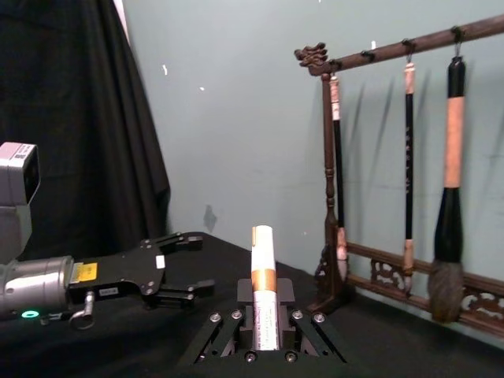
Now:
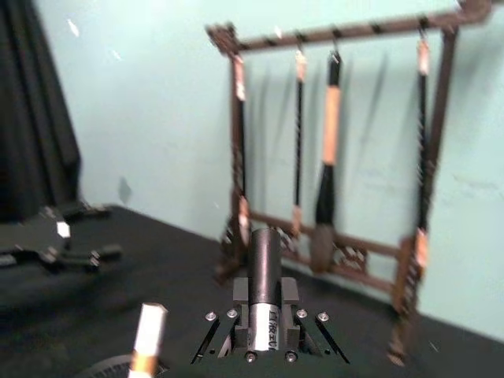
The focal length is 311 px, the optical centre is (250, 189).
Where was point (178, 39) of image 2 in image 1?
[262, 67]
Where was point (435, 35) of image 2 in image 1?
out of view
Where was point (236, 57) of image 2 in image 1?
[329, 75]
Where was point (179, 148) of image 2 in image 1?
[264, 175]
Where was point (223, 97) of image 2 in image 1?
[314, 118]
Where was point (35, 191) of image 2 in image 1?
[131, 219]
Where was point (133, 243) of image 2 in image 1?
[220, 273]
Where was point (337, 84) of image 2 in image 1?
[461, 93]
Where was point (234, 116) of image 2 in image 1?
[326, 138]
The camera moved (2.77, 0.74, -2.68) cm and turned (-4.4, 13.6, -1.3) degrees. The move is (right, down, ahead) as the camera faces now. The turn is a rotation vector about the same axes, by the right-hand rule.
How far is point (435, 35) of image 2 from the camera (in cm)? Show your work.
Match in image 1: out of view, so can't triangulate
Depth ≈ 32.2 cm
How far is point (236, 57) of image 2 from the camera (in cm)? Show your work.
Match in image 1: (329, 75)
Lens distortion: small
With the camera's turn undone = (329, 75) rotated by (4.4, -13.6, 1.3) degrees = (258, 52)
Disparity in x = 258 - 236 = 22 px
Pixels from centre = 258 - 250 = 8 px
Depth = (focal length · move right - pixels from centre · move ahead) / disparity = (311 · 2.77 - 8 · (-2.68)) / 22 = (861.47 - (-21.44)) / 22 = 882.91 / 22 = 40.1 cm
